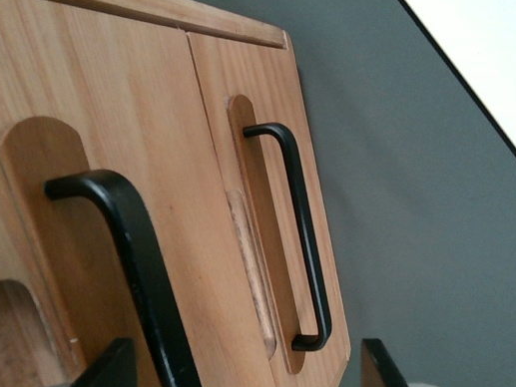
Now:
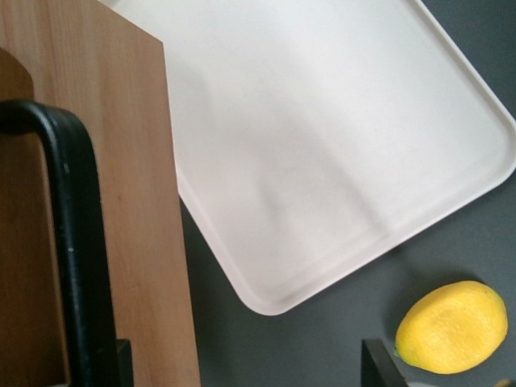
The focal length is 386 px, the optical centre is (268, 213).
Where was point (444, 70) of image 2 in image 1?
out of view
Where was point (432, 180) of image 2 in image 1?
out of view
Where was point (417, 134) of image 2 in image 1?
out of view
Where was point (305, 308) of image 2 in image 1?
out of view
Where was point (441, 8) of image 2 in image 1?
out of view
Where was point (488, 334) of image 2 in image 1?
out of view
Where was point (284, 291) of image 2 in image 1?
out of view
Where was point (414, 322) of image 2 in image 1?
out of view
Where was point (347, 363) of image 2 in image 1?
out of view
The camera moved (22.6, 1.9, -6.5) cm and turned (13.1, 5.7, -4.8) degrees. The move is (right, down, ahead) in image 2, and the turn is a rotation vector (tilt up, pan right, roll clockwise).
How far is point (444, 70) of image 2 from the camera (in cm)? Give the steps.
In image 1: out of view, so can't triangulate
Depth ≈ 29.9 cm
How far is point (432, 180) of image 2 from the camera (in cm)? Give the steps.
In image 1: out of view, so can't triangulate
Depth ≈ 30.7 cm
